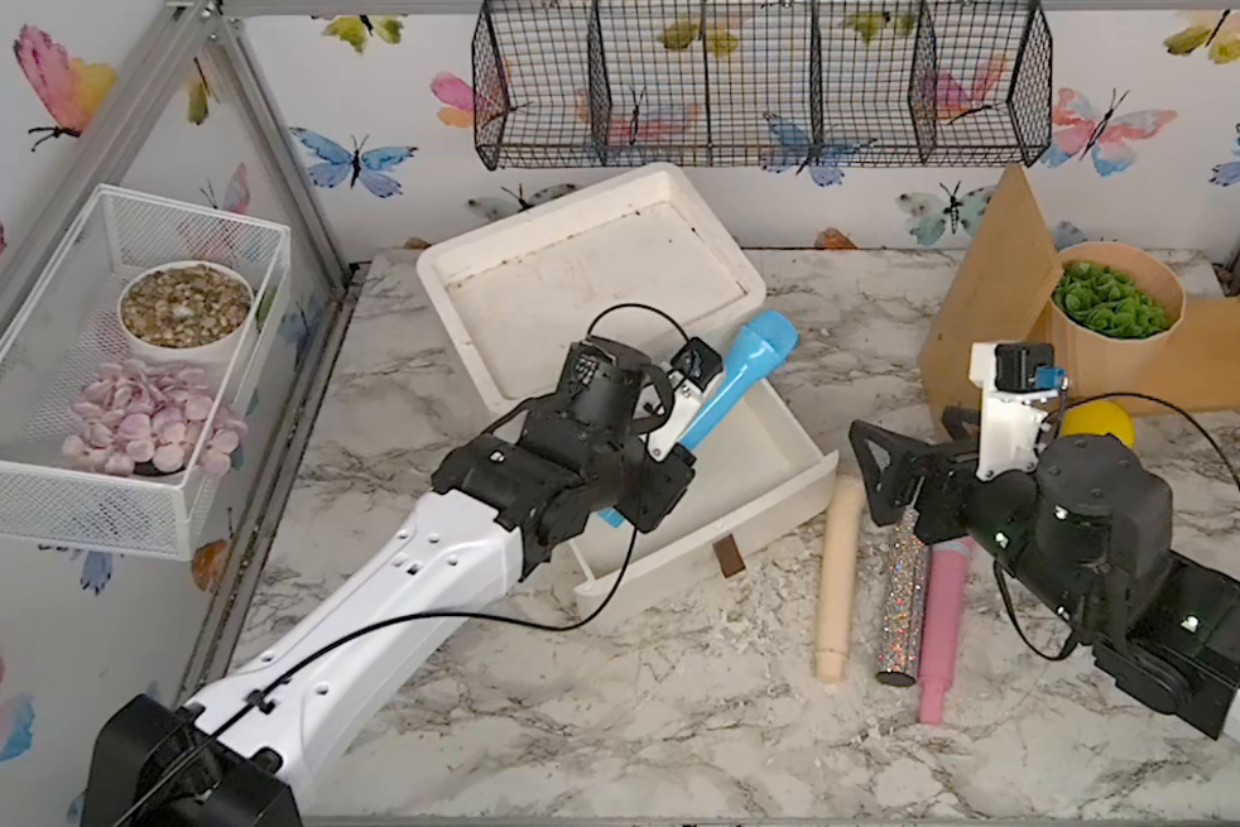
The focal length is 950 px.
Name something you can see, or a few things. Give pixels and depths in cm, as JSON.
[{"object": "white bowl of seeds", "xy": [173, 308], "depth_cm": 73.5}, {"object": "pink flower petals pile", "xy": [137, 417], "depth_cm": 63.7}]
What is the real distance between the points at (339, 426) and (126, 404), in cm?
44.9
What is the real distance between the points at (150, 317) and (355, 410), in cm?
38.8
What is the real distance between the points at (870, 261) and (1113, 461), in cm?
73.1
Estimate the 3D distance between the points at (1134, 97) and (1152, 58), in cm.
5.2
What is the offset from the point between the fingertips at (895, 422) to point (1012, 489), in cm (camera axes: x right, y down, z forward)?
6.0, 3.8, -9.9
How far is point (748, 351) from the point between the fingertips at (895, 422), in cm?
15.8
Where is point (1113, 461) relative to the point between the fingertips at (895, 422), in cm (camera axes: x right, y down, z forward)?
9.4, 1.1, -18.4
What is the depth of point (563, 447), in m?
0.621
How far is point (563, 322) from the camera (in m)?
0.857
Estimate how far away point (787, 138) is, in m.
1.133
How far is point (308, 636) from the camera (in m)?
0.472
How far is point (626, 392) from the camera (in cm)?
64.0
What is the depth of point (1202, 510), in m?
1.010
